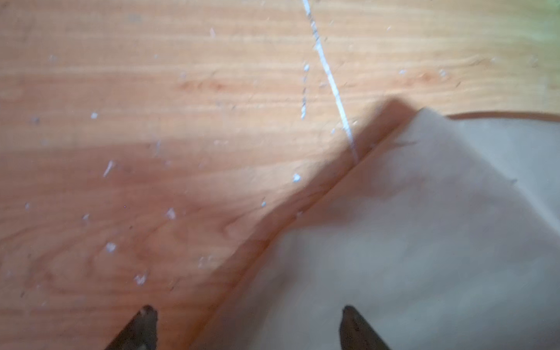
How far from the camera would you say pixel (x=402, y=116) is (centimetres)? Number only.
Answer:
17.3
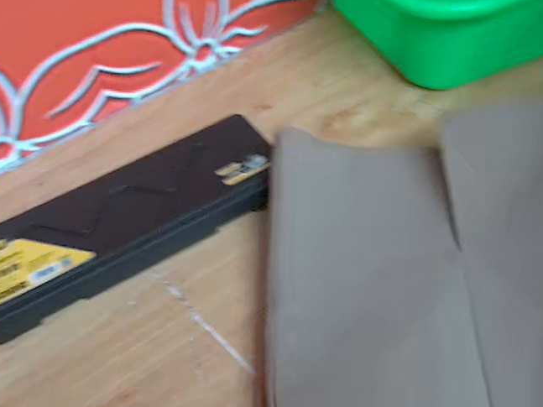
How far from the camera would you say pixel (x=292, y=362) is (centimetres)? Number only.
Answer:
34.7
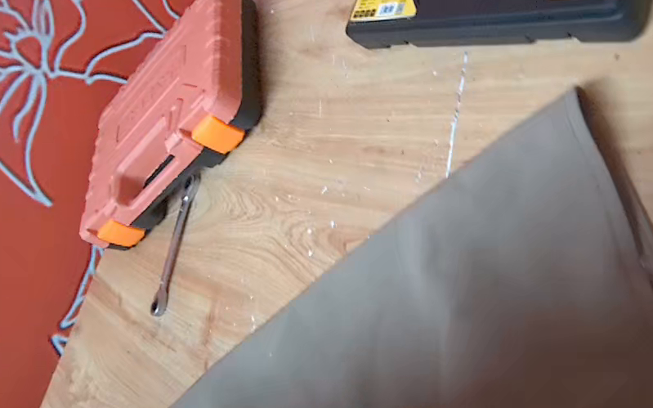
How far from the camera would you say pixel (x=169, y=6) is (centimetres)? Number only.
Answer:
83.1
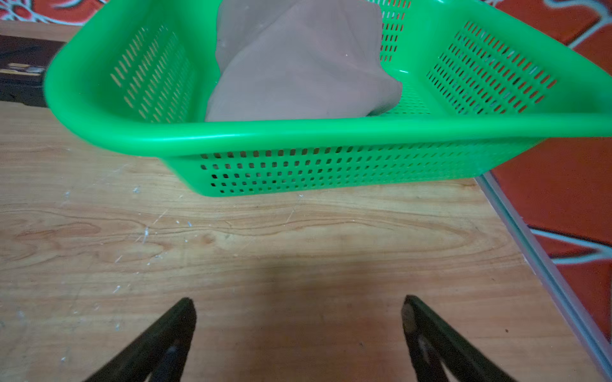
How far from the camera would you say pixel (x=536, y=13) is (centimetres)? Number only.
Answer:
24.4
